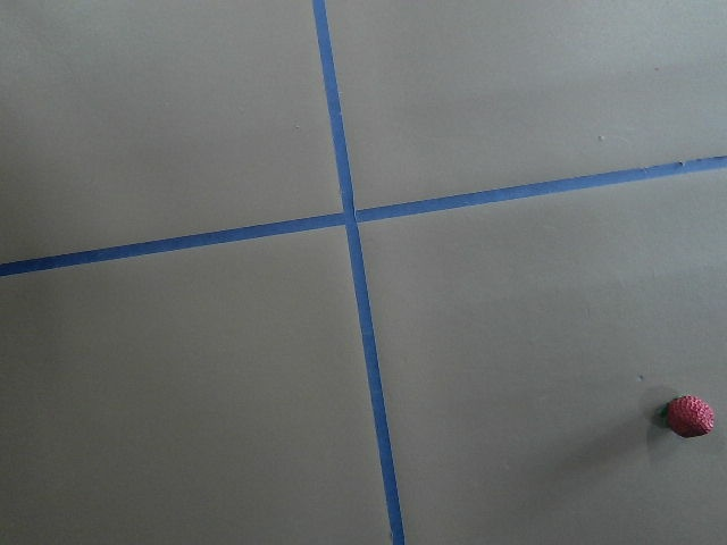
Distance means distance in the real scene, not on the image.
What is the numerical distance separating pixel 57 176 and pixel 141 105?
0.089m

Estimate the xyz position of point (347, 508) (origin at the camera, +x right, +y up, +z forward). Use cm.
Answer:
(-1.3, -18.1, 41.1)

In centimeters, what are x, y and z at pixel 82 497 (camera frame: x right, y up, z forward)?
(-22.2, -17.5, 41.4)

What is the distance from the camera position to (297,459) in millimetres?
413

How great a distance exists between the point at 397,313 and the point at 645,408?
0.676 feet

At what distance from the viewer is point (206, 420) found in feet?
1.361

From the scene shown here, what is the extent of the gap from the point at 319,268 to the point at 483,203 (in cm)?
13.9

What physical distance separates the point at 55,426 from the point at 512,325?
0.370 m

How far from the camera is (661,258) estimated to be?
413mm

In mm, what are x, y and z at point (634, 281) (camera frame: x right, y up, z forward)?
(211, -4, 413)

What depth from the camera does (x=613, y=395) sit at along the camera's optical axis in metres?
0.410

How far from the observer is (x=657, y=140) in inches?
16.37

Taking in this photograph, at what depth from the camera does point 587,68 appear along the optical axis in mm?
419

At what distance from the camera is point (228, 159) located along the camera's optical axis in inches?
16.59

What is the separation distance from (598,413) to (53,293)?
17.28 inches

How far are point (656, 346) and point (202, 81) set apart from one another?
1.360 feet

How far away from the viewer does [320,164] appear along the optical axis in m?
0.420

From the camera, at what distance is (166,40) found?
0.425m
